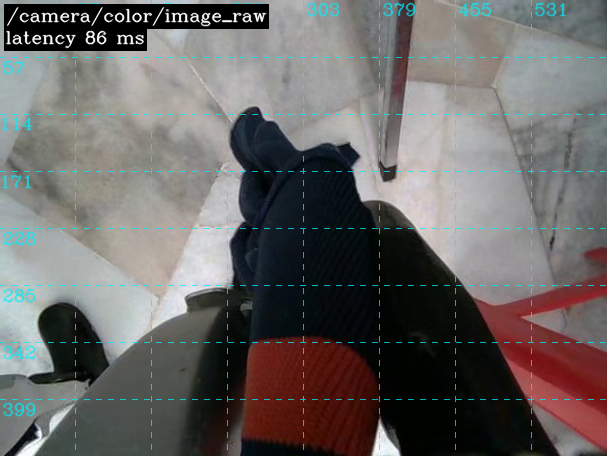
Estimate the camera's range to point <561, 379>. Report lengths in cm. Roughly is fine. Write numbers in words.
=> Forty centimetres.
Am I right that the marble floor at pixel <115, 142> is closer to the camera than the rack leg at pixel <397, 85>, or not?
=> Nope.
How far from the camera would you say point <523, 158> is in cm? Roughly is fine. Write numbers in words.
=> Sixty-six centimetres.
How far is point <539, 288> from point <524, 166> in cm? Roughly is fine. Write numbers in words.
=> Twenty-one centimetres.
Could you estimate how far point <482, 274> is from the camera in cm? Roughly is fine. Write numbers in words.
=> Sixty-six centimetres.
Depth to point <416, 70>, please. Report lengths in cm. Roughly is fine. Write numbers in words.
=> Sixty-four centimetres.
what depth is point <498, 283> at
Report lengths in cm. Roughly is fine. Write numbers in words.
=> Sixty-six centimetres.
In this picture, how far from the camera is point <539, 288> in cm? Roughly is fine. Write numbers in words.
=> Sixty-six centimetres.
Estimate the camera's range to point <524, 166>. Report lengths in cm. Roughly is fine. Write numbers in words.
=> Sixty-six centimetres.
